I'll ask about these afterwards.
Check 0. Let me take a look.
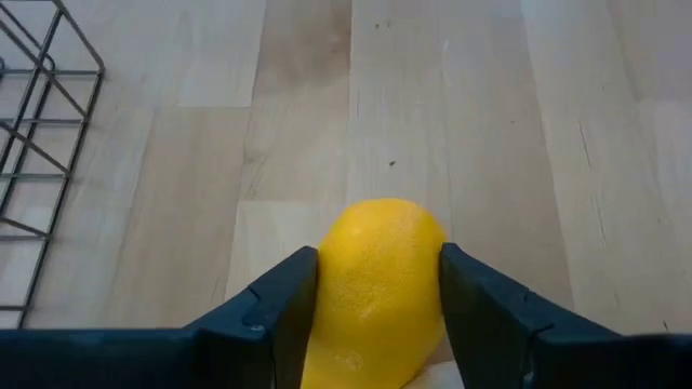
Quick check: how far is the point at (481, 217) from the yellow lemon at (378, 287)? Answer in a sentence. The distance from the point at (481, 217) to the yellow lemon at (378, 287) is 6.3 cm.
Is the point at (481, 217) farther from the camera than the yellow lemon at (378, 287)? yes
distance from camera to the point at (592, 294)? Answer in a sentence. The point at (592, 294) lies at roughly 12.9 cm from the camera.
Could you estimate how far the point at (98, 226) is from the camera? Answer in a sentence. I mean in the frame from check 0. The point at (98, 226) lies at roughly 13.6 cm from the camera.
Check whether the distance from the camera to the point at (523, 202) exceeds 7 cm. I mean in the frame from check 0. yes
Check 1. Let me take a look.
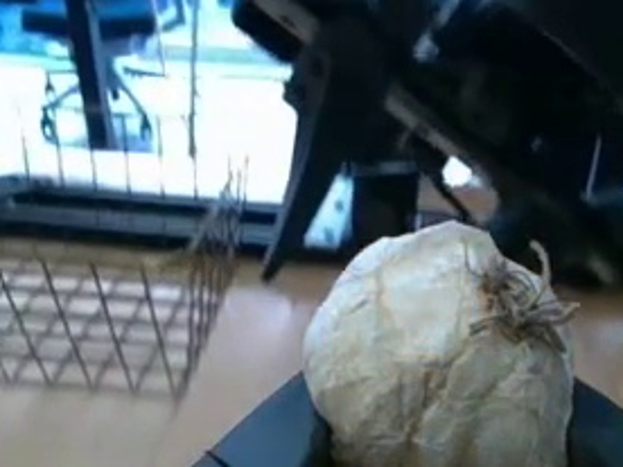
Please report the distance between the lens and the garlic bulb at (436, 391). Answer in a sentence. The estimated depth of the garlic bulb at (436, 391) from the camera is 8.1 cm.
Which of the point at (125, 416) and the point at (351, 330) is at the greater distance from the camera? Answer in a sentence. Of the point at (125, 416) and the point at (351, 330), the camera is farther from the point at (125, 416).
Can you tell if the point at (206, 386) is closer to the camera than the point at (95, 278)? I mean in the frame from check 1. yes
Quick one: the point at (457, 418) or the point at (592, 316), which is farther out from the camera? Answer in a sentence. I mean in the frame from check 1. Of the point at (592, 316) and the point at (457, 418), the camera is farther from the point at (592, 316).
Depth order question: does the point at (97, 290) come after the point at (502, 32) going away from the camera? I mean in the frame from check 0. no
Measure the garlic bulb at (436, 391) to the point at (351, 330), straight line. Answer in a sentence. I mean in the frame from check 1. The point at (351, 330) lies at a distance from the garlic bulb at (436, 391) of about 1.4 cm.
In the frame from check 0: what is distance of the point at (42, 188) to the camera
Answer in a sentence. The distance from the camera to the point at (42, 188) is 14.1 cm.
